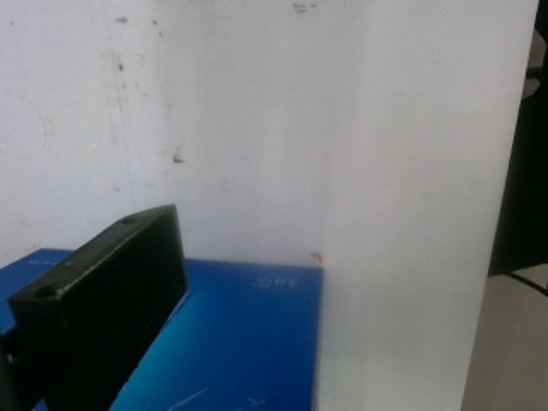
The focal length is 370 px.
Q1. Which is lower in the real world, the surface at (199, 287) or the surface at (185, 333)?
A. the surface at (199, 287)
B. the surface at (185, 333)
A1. A

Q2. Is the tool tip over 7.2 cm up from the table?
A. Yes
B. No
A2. A

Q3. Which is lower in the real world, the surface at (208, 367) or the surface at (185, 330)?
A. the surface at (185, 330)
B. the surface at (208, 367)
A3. A

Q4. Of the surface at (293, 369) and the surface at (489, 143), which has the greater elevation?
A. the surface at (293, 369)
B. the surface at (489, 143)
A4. A

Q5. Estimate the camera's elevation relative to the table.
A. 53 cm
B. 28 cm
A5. B

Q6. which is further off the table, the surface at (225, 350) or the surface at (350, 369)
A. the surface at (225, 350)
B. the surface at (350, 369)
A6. A

